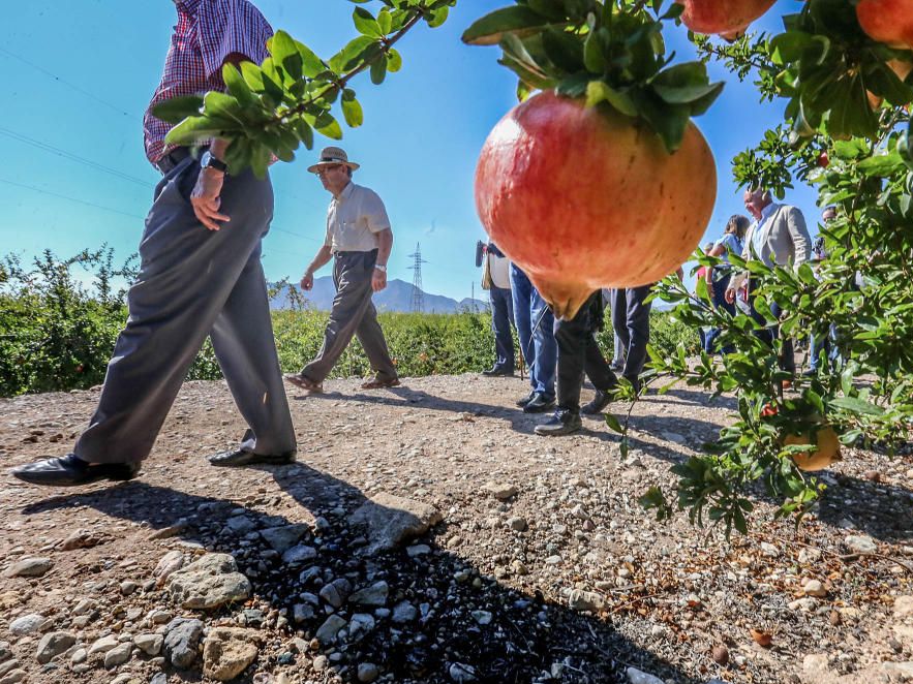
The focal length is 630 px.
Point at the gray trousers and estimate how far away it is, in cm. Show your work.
Pixel: (186, 316)
Edges: (145, 457), (230, 178)
Size in the image = √((230 − 145)² + (457 − 178)²) = 292 px
Physical size ≈ 86.7 cm
Depth = focal length × physical size / size in the image = 630 × 86.7 / 292 = 187.1 cm
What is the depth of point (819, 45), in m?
0.710
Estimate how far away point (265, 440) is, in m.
2.156
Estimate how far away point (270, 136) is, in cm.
82.6
